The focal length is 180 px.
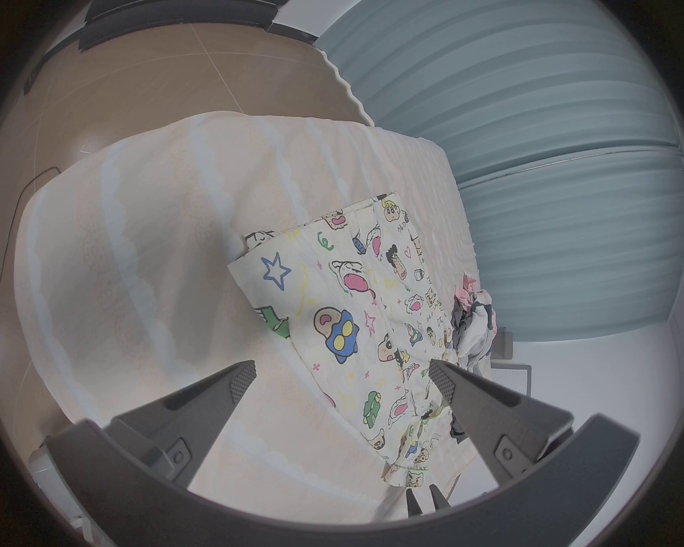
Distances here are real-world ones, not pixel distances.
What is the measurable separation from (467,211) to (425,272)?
1185 millimetres

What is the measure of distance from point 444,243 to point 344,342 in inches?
19.77

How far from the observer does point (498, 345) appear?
4.663 ft

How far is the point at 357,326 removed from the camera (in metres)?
0.18

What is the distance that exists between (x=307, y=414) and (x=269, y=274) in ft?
0.45

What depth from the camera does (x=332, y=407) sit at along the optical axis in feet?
0.55

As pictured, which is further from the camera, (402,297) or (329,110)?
(329,110)

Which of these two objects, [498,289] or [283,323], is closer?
[283,323]

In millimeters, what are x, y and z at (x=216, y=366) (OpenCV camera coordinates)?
(-88, 66, 106)

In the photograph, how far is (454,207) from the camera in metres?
0.74

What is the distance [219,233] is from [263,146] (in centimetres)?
10.5

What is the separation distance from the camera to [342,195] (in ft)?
0.74

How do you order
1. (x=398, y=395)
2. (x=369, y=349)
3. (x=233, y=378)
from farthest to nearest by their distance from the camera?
1. (x=398, y=395)
2. (x=369, y=349)
3. (x=233, y=378)

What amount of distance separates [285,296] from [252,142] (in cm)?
15.2

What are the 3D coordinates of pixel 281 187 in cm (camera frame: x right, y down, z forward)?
(-5.8, -8.3, 16.5)

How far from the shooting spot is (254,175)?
146 mm

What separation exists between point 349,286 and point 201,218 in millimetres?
146

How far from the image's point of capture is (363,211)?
0.772 ft

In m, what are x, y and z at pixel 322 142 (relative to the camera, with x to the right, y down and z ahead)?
(-0.025, -0.176, 0.216)

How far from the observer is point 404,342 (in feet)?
0.87

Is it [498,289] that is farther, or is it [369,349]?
[498,289]

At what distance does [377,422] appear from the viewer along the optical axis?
0.685ft

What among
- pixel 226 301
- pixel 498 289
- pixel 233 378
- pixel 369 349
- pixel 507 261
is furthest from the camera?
pixel 498 289
